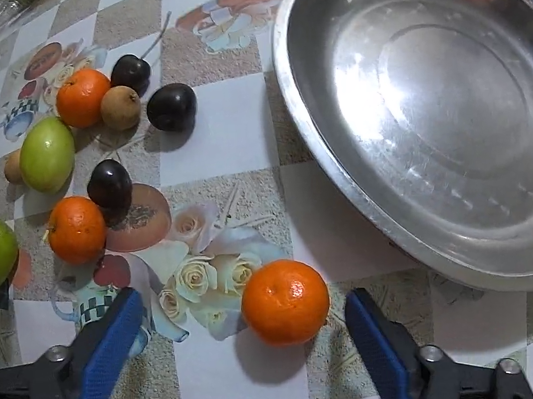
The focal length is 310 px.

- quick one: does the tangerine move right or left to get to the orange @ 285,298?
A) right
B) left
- A
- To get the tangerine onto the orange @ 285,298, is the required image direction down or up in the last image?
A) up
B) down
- B
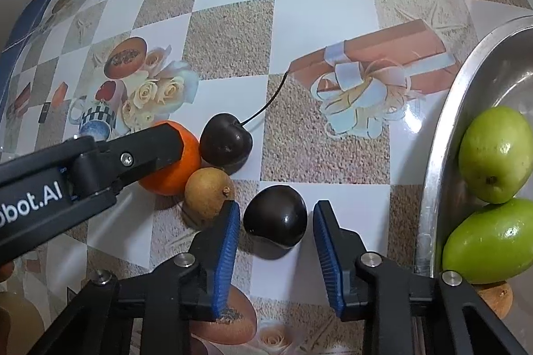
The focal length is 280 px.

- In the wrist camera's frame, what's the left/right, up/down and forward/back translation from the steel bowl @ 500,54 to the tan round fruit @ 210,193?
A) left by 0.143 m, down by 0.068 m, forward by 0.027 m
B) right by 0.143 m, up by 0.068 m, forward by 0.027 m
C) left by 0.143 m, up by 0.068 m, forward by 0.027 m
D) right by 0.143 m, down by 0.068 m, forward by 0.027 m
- A
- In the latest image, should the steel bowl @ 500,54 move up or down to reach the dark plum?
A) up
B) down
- B
